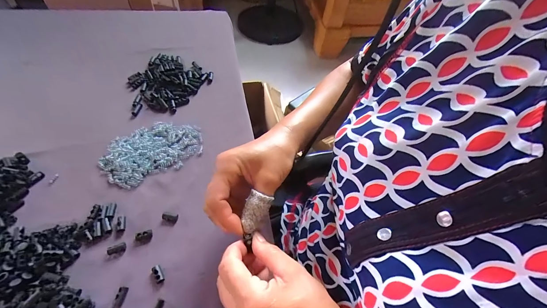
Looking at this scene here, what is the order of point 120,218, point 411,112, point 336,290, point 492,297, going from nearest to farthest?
point 492,297 < point 411,112 < point 336,290 < point 120,218

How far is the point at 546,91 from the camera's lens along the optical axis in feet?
0.47

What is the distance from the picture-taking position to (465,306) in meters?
0.15

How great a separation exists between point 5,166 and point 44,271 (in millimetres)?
174

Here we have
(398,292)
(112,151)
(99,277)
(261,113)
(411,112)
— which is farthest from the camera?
(261,113)

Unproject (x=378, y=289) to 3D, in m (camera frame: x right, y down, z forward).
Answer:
(0.076, 0.097, 0.183)

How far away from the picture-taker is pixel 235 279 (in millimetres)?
199

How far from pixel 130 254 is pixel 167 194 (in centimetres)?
8.1

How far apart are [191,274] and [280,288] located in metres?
0.14

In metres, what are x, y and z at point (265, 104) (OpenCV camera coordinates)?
(-0.032, -0.204, 1.053)

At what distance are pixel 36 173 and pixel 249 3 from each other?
1.94m

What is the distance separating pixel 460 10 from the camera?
0.21 metres

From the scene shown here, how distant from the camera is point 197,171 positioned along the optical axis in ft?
1.22

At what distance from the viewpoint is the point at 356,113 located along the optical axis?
0.898ft

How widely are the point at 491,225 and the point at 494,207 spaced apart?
11 millimetres

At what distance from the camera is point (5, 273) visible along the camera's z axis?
25.8 cm

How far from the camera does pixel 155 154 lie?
0.37 meters

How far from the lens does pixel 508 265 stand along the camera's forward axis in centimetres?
14.5

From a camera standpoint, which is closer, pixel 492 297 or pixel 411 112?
pixel 492 297

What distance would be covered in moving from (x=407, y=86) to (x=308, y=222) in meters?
0.19

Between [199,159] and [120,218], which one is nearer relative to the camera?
[120,218]

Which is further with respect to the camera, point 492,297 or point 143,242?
point 143,242

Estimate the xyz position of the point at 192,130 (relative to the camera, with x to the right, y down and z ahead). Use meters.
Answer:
(-0.132, -0.038, 0.413)
